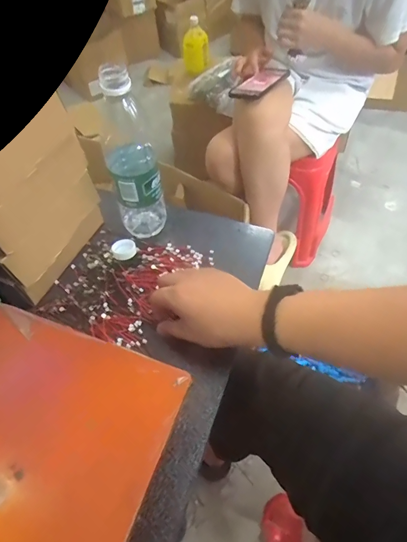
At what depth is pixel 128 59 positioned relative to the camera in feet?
6.71

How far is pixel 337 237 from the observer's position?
1344 millimetres

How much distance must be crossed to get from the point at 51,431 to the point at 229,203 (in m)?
0.79

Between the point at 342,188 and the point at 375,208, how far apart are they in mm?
150

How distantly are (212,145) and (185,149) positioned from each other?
571 millimetres

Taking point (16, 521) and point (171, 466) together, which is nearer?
point (16, 521)

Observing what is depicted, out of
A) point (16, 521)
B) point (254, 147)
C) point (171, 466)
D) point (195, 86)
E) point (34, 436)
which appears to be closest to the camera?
point (16, 521)

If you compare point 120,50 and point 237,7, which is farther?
point 120,50

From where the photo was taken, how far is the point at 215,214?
101.9cm

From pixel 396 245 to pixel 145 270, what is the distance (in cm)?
118.7

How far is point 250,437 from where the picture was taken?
57.2cm

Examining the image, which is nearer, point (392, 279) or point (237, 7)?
point (237, 7)

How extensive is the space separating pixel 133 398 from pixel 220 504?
78.8cm

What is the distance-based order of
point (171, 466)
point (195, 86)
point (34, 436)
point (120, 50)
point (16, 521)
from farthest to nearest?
point (120, 50) > point (195, 86) > point (171, 466) > point (34, 436) > point (16, 521)

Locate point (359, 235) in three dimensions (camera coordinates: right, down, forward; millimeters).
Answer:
(587, -133, 1355)

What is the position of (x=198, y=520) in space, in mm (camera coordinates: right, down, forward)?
(-12, 616, 886)

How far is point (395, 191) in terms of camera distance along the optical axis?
1.48 meters

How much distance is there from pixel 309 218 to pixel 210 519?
0.90 m

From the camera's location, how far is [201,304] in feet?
1.23

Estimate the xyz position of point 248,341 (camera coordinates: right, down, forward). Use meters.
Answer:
(0.044, 0.069, 0.353)

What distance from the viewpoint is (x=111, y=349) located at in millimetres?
310

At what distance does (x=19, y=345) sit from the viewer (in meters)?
0.31

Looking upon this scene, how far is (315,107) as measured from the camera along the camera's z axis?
90.9 cm
